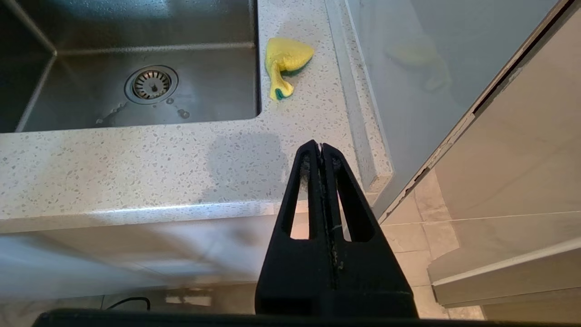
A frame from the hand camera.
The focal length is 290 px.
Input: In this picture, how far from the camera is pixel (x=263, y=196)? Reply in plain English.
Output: Approximately 28.0 centimeters.
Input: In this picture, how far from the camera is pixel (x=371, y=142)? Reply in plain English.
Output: Approximately 26.7 centimeters.
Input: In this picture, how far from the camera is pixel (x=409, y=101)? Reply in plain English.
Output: Approximately 21.5 centimeters.
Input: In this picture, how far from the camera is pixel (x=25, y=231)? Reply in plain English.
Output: Approximately 31.2 centimeters.
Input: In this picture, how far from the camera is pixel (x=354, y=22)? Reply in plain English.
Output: Approximately 32.1 centimeters.
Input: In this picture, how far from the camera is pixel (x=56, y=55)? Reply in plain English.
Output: Approximately 66.6 centimeters.
